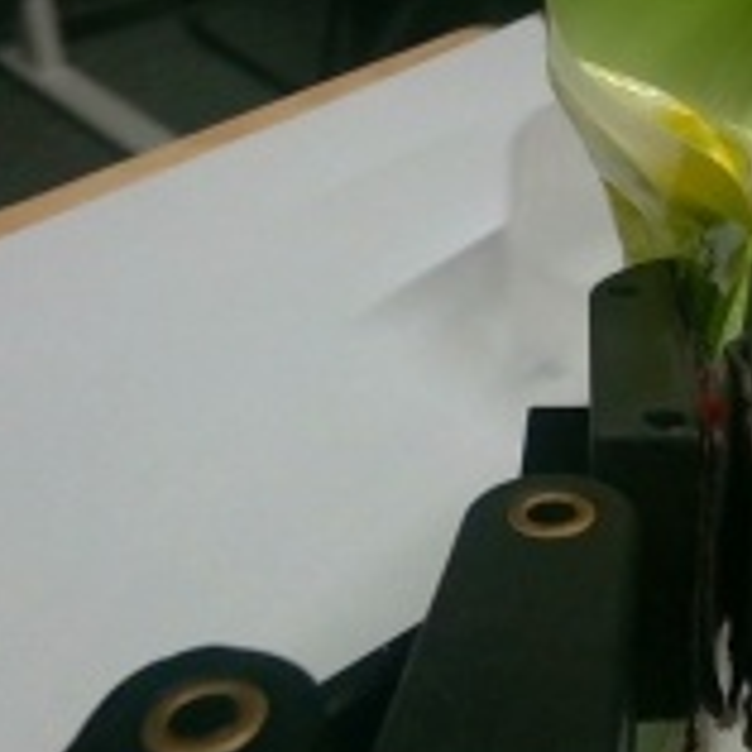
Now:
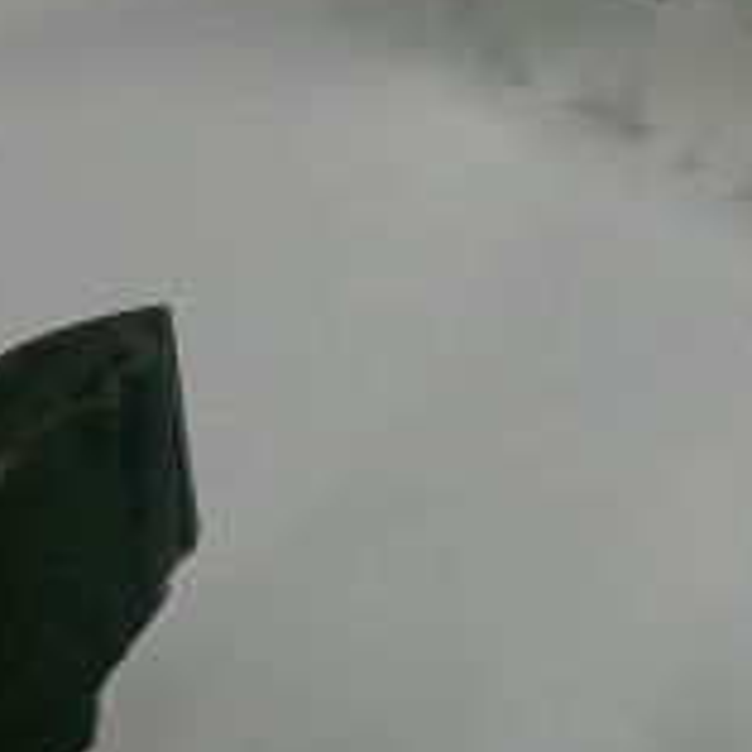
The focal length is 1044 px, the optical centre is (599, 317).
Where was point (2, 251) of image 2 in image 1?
[82, 635]
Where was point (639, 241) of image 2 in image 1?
hidden
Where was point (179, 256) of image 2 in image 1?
[236, 629]
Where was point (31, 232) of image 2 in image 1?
[106, 609]
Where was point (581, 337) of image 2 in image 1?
hidden
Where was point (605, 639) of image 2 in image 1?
out of view
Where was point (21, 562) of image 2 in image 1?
on the gripper
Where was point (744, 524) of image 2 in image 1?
out of view
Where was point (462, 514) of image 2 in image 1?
out of view
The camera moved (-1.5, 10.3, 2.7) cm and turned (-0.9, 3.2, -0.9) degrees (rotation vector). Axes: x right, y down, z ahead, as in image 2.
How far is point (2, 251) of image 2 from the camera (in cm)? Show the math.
Match in image 1: (82, 635)
Lens distortion: small
Without the rotation = (82, 635) rotated by (0.9, -3.2, 0.9) degrees = (5, 618)
Parallax in y = 618 - 251 = 367 px
Pixels from centre = 618 - 317 = 301 px
Depth = (focal length * move down - pixels from centre * move ahead) / parallax = (1044 * 10.3 - 301 * 2.7) / 367 = (10753.2 - 812.7) / 367 = 9940.5 / 367 = 27.1 cm
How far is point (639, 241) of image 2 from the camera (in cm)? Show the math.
Match in image 1: hidden, so can't triangulate
Estimated depth ≈ 32.2 cm
